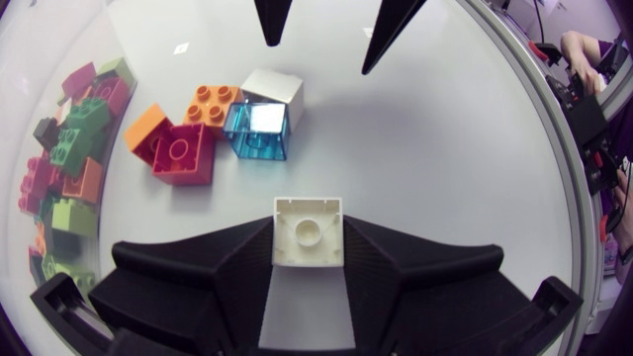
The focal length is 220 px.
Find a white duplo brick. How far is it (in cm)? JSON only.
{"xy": [308, 229], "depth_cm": 10.1}
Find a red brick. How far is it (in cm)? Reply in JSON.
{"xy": [182, 154], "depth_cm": 12.2}
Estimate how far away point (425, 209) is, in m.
0.12
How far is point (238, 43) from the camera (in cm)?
18.3
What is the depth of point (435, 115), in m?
0.15
